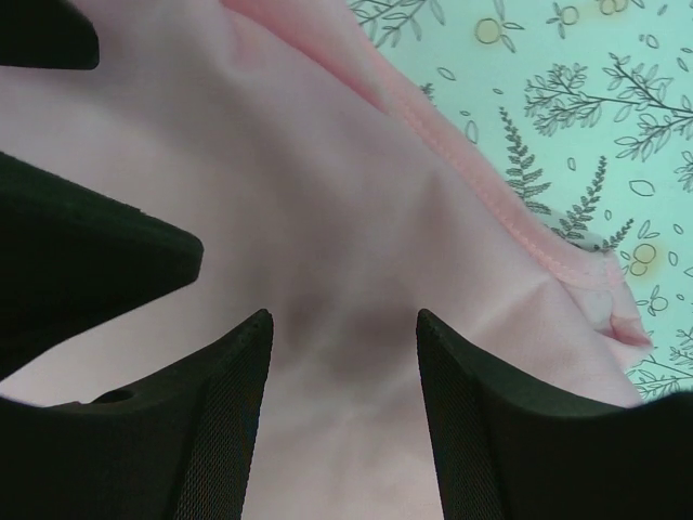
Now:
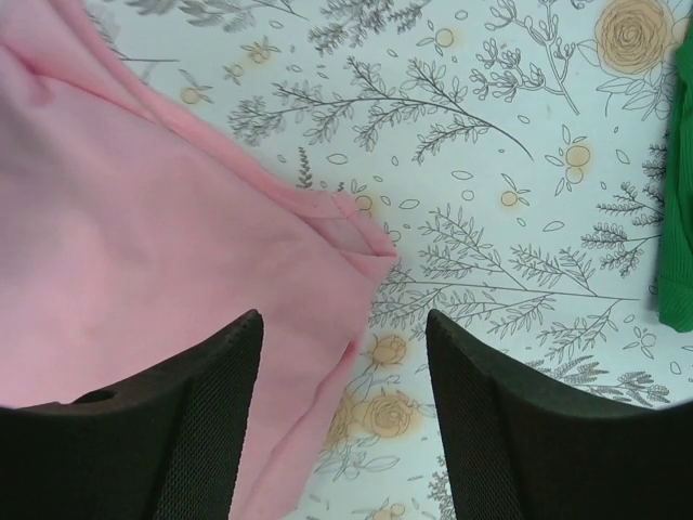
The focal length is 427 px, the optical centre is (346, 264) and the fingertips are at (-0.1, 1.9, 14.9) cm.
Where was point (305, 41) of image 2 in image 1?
[685, 6]
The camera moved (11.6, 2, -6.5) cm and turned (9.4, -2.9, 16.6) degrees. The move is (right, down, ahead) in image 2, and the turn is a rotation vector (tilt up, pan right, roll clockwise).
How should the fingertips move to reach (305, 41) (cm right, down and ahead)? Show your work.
Same point in image 1: (685, 6)
Lens distortion: small
Without the rotation = (685, 6) rotated by (-9.4, 2.9, -16.6) degrees = (612, 5)
Parallax in x = 612 - 305 = 307 px
Pixels from centre = 612 - 346 = 266 px
Depth = (focal length × move right - pixels from centre × move ahead) / parallax = (427 × 11.6 - 266 × (-6.5)) / 307 = (4953.2 - (-1729)) / 307 = 6682.2 / 307 = 21.8 cm
Right of the camera = (x - centre x) × depth / focal length = (305 - 346) × 21.8 / 427 = -2.1 cm
Down from the camera = (y - centre y) × depth / focal length = (41 - 264) × 21.8 / 427 = -11.4 cm
Offset = (right, down, depth) - fingertips = (-2.1, -11.4, 21.8) - (-0.1, 1.9, 14.9) = (-2.0, -13.3, 6.9) cm
Would closing now pinch that exact spot? no
